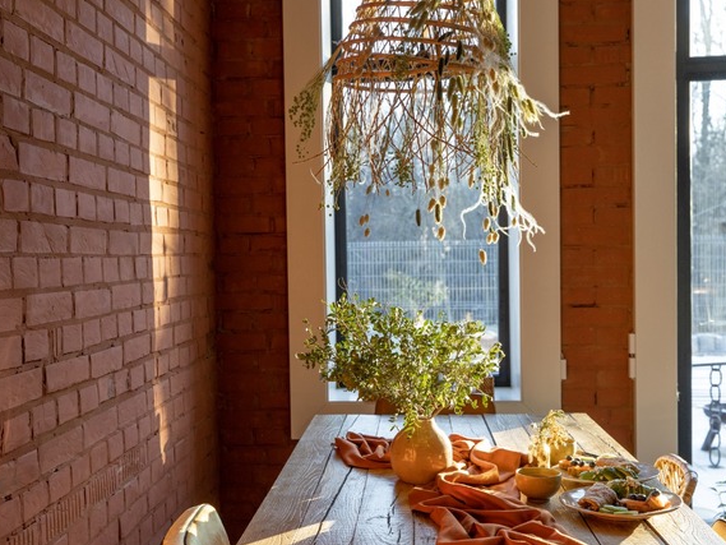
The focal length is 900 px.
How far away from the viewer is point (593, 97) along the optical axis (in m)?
3.70

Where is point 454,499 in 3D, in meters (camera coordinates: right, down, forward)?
(0.21, 0.52, 2.08)

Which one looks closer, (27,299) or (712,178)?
(27,299)

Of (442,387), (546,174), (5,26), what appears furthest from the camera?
(546,174)

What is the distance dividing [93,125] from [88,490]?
0.99 metres

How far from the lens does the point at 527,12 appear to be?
3.65 m

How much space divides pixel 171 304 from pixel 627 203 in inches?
74.0

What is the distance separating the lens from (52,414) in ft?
7.06

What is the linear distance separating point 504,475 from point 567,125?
182 cm

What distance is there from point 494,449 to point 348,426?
668 mm

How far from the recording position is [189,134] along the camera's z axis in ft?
11.1

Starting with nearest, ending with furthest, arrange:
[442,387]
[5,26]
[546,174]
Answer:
[5,26] < [442,387] < [546,174]

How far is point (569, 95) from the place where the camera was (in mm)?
3703

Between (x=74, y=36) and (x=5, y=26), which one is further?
(x=74, y=36)

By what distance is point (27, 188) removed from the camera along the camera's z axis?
203 centimetres

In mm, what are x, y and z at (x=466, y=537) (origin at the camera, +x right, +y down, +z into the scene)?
(206, 530, 1807)

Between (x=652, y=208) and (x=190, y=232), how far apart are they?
185cm

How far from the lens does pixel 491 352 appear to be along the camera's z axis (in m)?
2.33

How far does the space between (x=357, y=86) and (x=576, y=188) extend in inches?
65.2

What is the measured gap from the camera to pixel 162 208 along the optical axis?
3.05 meters

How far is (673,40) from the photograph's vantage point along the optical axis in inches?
144

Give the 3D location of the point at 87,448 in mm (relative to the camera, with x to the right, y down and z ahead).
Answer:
(-738, 472, 2377)

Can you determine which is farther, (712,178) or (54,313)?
(712,178)
